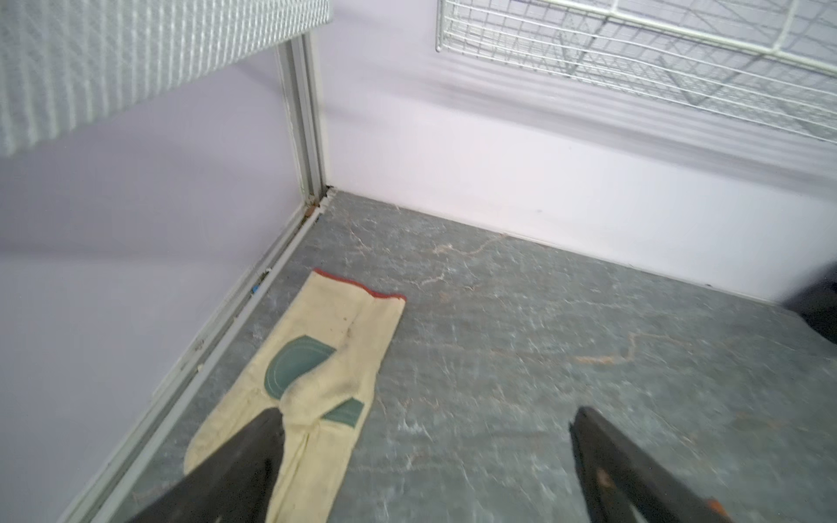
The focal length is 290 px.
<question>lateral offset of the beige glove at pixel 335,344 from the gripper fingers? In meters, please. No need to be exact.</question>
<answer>Left 0.10 m</answer>
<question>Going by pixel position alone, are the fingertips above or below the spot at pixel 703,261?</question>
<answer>Below</answer>
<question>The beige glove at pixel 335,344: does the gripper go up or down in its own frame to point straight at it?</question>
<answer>Down</answer>
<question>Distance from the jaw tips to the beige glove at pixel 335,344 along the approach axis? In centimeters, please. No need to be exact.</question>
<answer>About 20 cm</answer>
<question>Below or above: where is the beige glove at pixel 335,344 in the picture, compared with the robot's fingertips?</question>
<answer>Above</answer>
